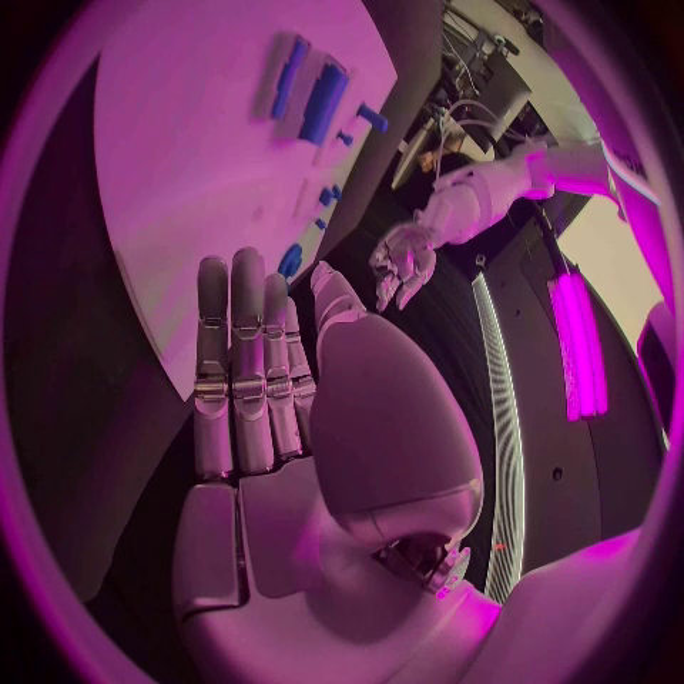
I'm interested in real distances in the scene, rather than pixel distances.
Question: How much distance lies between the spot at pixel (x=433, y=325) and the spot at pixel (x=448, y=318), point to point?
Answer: It comes to 37.3 cm.

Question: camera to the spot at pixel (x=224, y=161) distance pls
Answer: Maybe 10.3 cm.

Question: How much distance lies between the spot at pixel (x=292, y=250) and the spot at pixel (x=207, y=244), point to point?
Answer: Around 18.4 cm, point to point.

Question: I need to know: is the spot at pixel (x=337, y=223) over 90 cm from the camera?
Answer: Nope.

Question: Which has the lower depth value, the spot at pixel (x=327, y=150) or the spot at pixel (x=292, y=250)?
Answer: I'd say the spot at pixel (x=327, y=150).

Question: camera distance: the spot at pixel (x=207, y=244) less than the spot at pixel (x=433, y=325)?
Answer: Yep.

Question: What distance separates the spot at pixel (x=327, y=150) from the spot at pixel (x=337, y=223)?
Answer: Roughly 30.5 cm.

